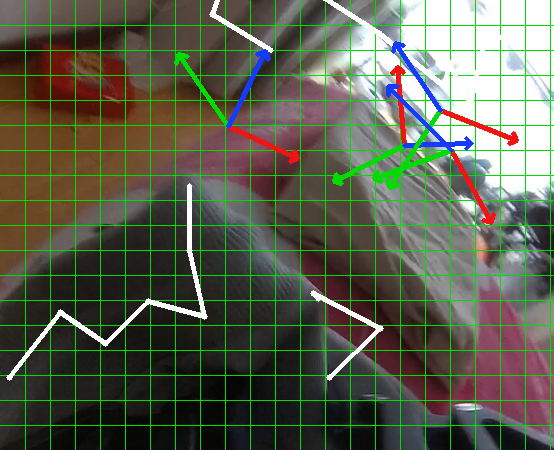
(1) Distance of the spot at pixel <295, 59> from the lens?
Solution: 140.0 cm.
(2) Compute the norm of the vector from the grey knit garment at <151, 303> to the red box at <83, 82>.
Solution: 96.7 cm.
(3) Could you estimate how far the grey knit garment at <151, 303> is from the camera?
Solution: 10.2 cm.
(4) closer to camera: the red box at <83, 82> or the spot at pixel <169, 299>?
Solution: The spot at pixel <169, 299>.
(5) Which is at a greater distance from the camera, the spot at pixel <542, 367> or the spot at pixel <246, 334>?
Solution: The spot at pixel <542, 367>.
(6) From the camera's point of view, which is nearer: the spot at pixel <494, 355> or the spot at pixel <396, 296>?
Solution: The spot at pixel <396, 296>.
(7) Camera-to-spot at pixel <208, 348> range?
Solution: 10.4 cm.
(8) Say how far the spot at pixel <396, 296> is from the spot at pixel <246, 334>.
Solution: 21.7 cm.
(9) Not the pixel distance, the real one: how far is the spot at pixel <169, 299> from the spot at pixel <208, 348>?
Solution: 1.6 cm.
